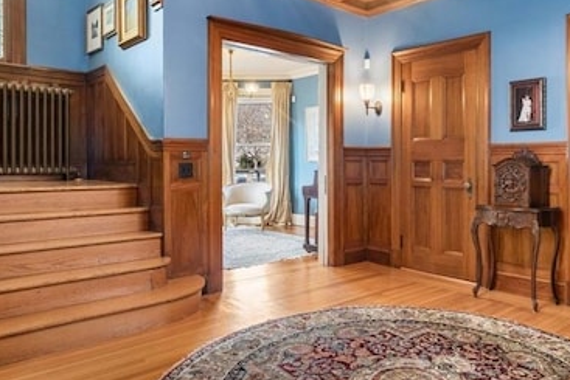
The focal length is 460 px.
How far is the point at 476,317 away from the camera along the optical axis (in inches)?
127

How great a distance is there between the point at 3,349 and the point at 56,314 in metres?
0.33

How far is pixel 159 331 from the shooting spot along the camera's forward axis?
328 cm

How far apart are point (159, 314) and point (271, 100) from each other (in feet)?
20.2

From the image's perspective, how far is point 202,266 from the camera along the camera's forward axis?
4.04 m

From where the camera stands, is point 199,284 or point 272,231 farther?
point 272,231

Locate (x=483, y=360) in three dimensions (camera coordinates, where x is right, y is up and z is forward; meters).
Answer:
(1.12, -0.96, 2.48)

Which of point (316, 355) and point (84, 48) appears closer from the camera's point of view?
point (316, 355)

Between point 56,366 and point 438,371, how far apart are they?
2.10 m

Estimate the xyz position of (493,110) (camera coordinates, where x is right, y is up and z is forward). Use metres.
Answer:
(1.89, 0.72, 3.89)

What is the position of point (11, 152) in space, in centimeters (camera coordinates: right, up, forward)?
(-276, 40, 508)

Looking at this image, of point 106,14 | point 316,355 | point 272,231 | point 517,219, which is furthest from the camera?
point 272,231

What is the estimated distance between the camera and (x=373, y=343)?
2.80m

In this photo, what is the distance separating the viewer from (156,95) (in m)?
3.91

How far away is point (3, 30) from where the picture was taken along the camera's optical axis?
5235 mm

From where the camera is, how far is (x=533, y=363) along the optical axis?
240 cm

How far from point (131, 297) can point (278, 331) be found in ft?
3.60

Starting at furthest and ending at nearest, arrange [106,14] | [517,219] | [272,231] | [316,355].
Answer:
[272,231]
[106,14]
[517,219]
[316,355]

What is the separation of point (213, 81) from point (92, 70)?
6.50ft

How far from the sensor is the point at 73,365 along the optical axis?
2776 millimetres

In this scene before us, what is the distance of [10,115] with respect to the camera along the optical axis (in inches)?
200

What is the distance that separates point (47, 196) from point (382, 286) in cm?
287
